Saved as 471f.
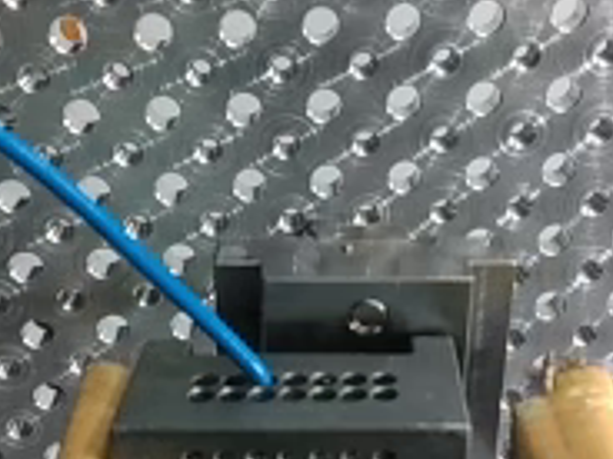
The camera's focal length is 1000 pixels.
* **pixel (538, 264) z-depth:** 27.9 centimeters.
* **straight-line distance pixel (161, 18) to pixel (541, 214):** 11.4 centimeters.
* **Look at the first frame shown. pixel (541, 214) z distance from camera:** 27.4 centimeters.
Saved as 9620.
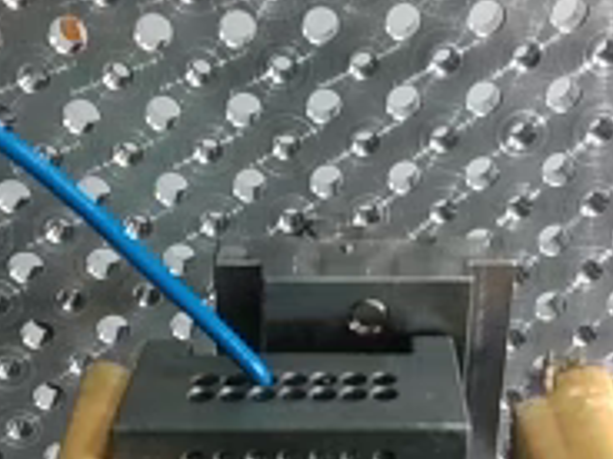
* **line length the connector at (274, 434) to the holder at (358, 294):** 3.0 centimeters.
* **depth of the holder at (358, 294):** 15.6 centimeters.
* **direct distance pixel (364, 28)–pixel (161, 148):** 6.1 centimeters.
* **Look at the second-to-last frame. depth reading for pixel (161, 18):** 25.0 centimeters.
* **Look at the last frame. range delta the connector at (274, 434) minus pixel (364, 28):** -11.7 centimeters.
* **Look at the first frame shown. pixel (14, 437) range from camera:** 28.7 centimeters.
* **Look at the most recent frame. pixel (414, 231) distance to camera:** 27.6 centimeters.
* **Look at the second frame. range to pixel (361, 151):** 26.6 centimeters.
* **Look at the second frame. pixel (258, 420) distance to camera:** 13.7 centimeters.
